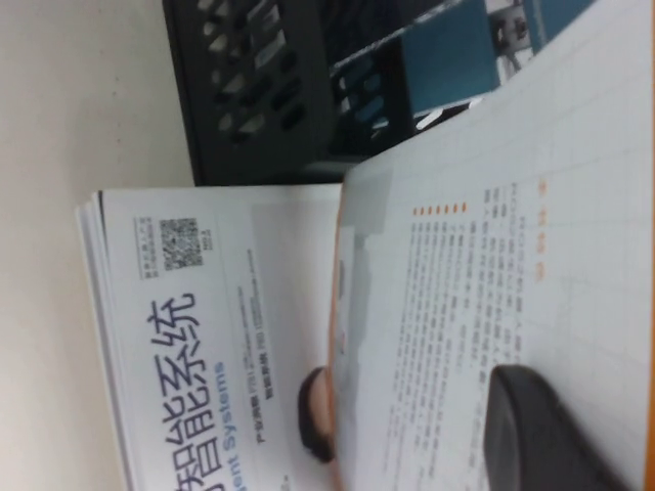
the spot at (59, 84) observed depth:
0.327 meters
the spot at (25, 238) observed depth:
0.295 meters
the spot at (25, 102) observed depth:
0.314 meters
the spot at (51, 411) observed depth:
0.285 meters
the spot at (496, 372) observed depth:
0.109 meters
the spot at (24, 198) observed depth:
0.299 meters
